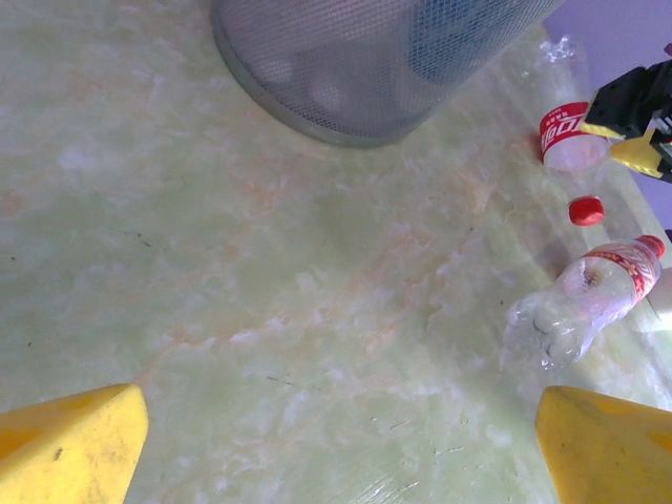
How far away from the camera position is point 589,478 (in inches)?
3.02

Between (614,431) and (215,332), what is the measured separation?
0.22 meters

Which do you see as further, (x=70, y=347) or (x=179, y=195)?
(x=179, y=195)

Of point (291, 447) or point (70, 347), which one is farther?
point (291, 447)

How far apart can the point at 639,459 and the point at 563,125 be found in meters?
0.45

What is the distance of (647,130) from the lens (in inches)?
14.91

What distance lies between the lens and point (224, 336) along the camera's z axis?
253mm

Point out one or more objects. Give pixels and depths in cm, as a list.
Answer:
- bin (352, 68): 28.4 cm

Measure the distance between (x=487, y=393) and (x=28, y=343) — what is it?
308mm

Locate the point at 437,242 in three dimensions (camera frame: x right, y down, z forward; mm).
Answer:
(87, -8, 357)

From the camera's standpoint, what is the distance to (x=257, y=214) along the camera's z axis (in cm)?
29.2

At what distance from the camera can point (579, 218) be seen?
414mm

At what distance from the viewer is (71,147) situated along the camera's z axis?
0.826 feet

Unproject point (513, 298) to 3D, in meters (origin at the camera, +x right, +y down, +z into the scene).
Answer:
(0.162, 0.043, 0.374)

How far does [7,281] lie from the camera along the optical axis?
8.46 inches

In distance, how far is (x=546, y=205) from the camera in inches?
17.54

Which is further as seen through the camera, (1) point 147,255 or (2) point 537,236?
(2) point 537,236

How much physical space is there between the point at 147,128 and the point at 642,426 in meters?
0.30
